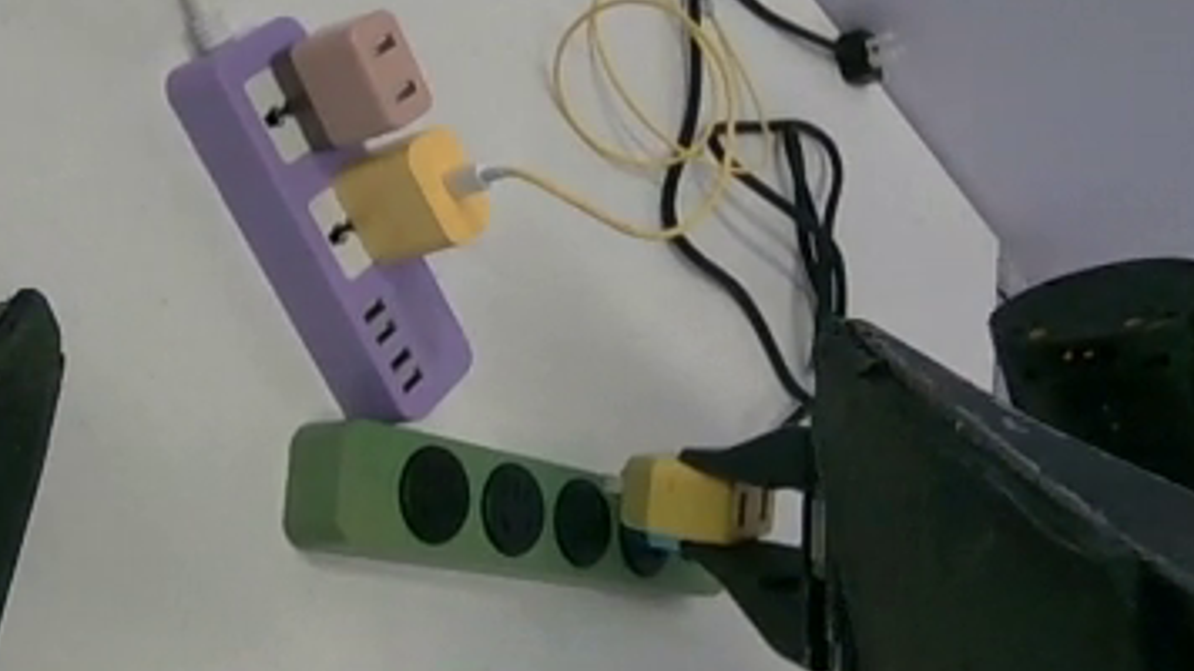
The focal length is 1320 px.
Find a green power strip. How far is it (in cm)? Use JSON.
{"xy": [390, 494], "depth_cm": 48.3}
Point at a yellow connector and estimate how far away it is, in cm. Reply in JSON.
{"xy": [410, 202], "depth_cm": 47.4}
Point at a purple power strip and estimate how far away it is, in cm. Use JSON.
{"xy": [380, 337], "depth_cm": 50.1}
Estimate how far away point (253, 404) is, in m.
0.481
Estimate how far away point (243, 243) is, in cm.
49.3
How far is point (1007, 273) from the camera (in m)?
1.087
